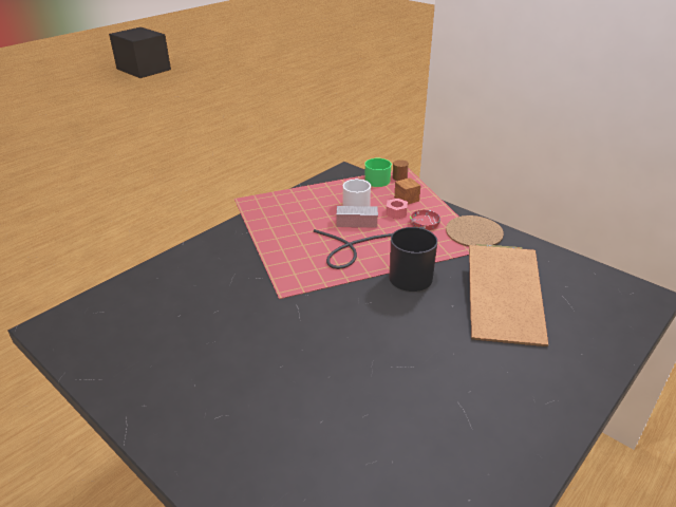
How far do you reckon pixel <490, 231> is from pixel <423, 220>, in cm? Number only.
12.3
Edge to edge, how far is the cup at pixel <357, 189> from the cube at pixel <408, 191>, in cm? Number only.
5.8
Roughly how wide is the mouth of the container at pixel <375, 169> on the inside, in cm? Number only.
5.2
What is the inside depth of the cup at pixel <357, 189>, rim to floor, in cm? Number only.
3.8
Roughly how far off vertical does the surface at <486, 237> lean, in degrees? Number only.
90
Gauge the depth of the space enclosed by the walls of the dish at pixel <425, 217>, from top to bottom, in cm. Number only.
1.0
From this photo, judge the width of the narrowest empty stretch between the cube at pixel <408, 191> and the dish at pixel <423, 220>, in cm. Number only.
4.5
